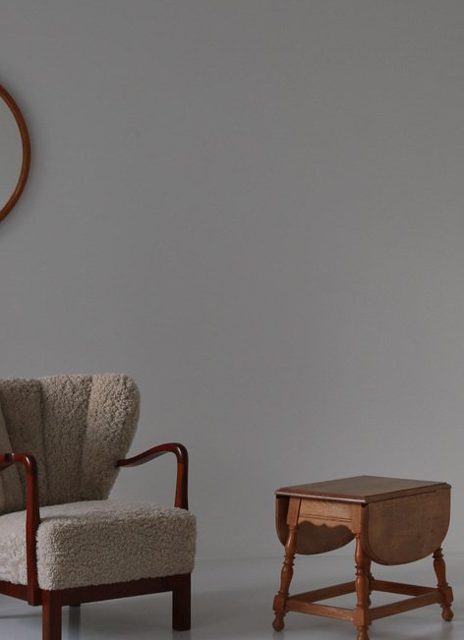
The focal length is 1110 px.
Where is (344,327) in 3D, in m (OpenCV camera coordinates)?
(0.47, 0.03, 4.58)

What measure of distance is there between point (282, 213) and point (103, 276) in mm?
779

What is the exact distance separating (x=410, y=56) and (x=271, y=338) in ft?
4.38

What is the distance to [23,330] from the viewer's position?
4308 mm

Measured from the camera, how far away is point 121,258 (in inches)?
173

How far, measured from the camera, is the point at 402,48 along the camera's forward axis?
4.63m

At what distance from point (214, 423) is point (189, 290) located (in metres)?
0.54

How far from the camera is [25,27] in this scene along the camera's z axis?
4302mm

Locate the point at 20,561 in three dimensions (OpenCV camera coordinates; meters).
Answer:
(-0.59, 0.67, 3.12)

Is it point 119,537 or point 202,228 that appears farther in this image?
point 202,228

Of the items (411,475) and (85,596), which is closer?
(85,596)

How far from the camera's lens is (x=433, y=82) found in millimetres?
4655

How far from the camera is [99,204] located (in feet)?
14.3

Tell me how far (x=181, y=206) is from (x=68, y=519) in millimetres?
1698

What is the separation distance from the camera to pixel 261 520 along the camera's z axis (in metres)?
4.49

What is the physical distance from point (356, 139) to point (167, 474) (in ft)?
5.18

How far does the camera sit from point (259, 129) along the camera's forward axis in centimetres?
450

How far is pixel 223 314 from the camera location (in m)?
4.47

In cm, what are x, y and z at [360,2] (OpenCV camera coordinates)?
(54, -133, 459)

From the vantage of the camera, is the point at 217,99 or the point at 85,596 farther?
the point at 217,99

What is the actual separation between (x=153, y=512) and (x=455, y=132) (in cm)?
230
